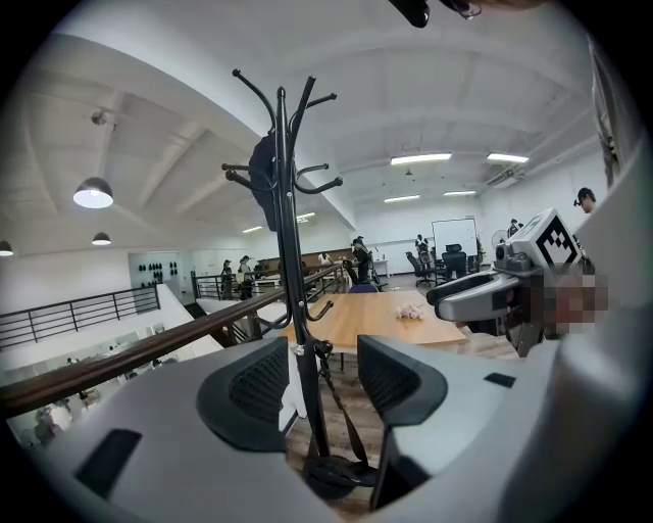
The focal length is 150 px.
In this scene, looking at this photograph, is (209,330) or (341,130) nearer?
(209,330)

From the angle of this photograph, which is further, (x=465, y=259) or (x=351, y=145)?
(x=351, y=145)

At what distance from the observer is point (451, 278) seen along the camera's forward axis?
2437 mm

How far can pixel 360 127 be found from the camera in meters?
2.348

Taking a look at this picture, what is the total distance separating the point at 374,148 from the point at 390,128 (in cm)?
64.6

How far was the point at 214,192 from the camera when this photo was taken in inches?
142.25

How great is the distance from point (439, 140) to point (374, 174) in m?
1.900

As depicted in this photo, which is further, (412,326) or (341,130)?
(341,130)

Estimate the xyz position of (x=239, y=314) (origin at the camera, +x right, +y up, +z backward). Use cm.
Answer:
(-45.9, -29.0, -74.7)

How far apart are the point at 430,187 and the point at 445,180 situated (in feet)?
2.043

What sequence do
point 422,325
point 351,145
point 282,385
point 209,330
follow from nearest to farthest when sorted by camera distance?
point 282,385 < point 209,330 < point 422,325 < point 351,145

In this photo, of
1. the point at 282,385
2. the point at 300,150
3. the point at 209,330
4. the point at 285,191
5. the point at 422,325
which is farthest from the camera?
the point at 300,150

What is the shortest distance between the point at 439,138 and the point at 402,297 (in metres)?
3.813

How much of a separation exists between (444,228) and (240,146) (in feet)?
12.517

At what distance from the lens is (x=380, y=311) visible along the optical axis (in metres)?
1.070

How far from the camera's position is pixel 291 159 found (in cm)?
31.7

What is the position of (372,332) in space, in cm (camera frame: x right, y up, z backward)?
(26.7, -39.2, -77.3)

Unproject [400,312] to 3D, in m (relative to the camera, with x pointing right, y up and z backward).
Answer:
(0.495, -0.333, -0.908)

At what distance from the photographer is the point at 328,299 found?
1.533 metres

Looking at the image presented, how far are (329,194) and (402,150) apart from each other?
92.49 inches

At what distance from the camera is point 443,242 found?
9.289ft

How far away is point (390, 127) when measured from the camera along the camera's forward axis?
7.592 feet

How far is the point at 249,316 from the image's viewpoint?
2.737 ft
